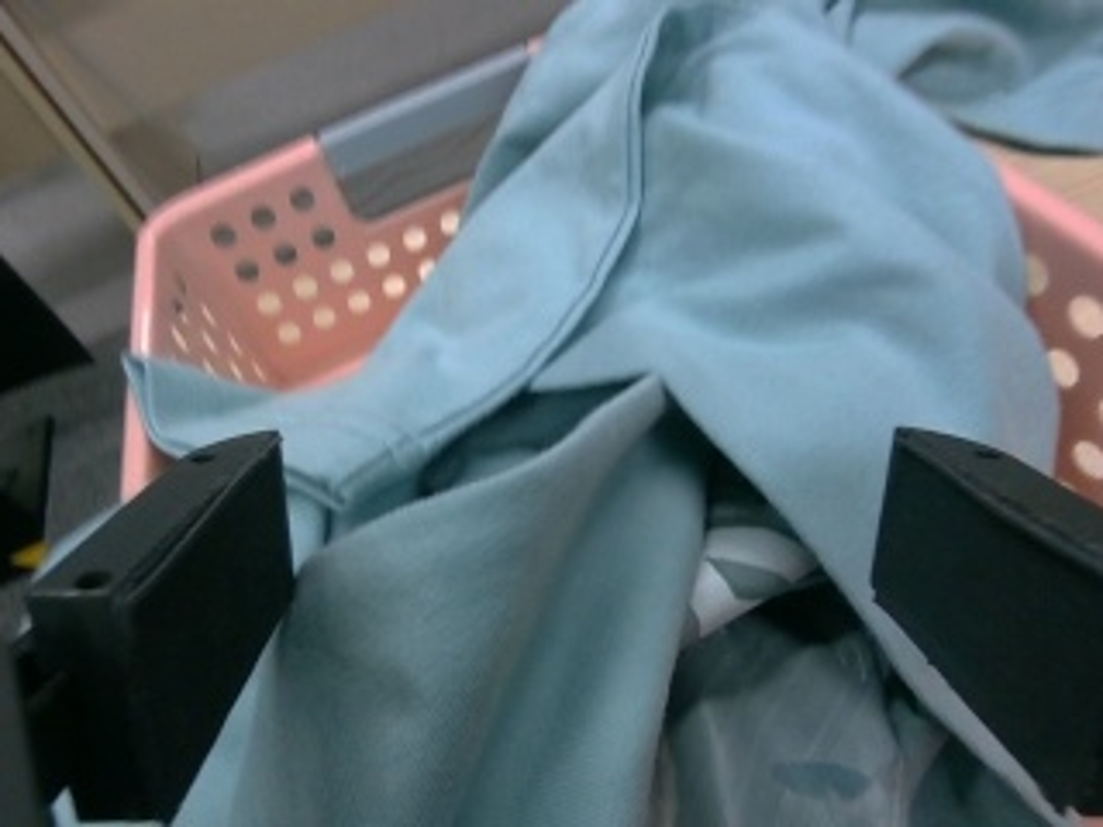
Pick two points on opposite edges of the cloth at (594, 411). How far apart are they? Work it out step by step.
Physical span ≈ 20.5 cm
Opposite edges: (143, 411), (1056, 411)
Span in pixels = 1056 − 143 = 913 px
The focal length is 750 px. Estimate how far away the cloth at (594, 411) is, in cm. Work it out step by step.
Depth = focal length × physical span / span in pixels = 750 × 20.5 / 913 = 16.8 cm
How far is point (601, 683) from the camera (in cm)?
11.2
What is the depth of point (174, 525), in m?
0.070
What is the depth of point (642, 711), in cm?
11.0
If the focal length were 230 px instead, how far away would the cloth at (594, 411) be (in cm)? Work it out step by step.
Depth = focal length × physical span / span in pixels = 230 × 20.5 / 913 = 5.2 cm
